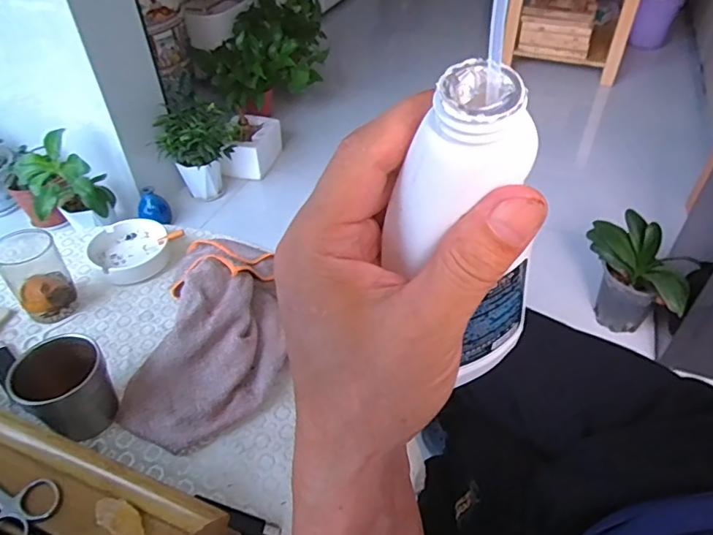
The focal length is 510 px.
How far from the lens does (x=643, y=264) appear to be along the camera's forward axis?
4.017 ft

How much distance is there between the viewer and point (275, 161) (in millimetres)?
1983

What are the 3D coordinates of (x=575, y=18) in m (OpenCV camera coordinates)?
(0.955, -1.086, 2.240)

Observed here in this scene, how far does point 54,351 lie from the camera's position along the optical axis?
46.5 centimetres

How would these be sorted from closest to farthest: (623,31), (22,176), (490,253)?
1. (490,253)
2. (22,176)
3. (623,31)

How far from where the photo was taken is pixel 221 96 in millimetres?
2063

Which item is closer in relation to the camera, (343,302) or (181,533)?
(343,302)

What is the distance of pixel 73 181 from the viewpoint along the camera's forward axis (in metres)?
1.48

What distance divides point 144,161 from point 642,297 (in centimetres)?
148.0

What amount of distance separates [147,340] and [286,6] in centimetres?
216.0

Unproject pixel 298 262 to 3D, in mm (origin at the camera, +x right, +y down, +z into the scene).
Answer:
(-20, -2, 177)

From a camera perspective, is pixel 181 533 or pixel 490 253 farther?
pixel 181 533

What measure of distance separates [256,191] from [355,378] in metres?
1.79

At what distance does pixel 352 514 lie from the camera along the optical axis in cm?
19.0

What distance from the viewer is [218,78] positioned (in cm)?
205.9

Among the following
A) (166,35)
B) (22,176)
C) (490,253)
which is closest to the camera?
(490,253)

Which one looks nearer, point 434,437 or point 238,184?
point 434,437

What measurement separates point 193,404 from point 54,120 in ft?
5.87

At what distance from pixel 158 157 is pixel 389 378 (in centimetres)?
169.2

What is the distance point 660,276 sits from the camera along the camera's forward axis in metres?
1.14

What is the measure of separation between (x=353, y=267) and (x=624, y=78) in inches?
106.37

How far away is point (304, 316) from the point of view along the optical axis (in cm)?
17.5

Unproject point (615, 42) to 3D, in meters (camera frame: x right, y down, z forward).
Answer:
(1.140, -0.992, 2.259)
